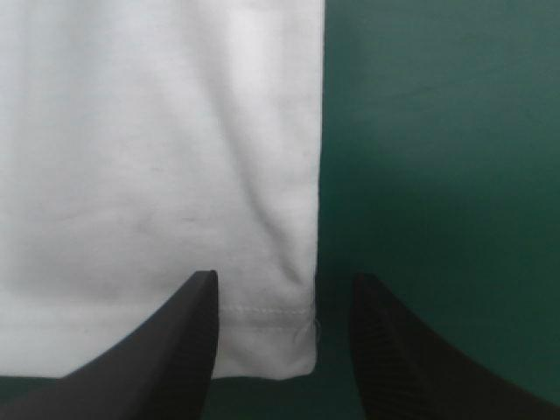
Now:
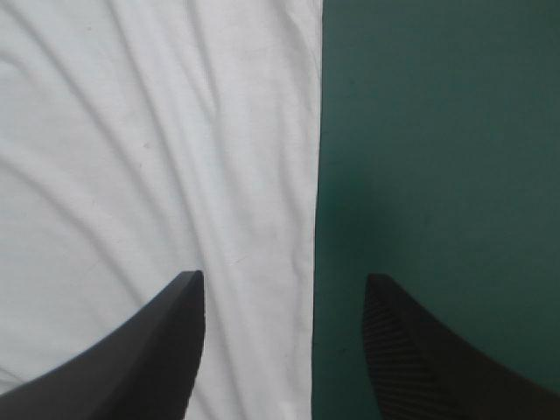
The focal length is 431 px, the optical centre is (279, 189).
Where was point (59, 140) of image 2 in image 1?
out of view
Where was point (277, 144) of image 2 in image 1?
out of view
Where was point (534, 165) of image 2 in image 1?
out of view
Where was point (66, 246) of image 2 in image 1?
out of view
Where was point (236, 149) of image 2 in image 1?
out of view
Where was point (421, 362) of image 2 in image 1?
on the gripper
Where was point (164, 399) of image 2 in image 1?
on the gripper
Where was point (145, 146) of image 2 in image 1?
out of view
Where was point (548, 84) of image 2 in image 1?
out of view
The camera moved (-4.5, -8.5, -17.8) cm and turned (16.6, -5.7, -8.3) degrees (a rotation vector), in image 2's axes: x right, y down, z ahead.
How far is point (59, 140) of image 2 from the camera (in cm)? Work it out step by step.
Match in image 1: out of view, so can't triangulate
Estimated depth ~ 30.8 cm
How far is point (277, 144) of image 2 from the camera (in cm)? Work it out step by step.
Match in image 1: out of view, so can't triangulate
Estimated depth ~ 28.4 cm
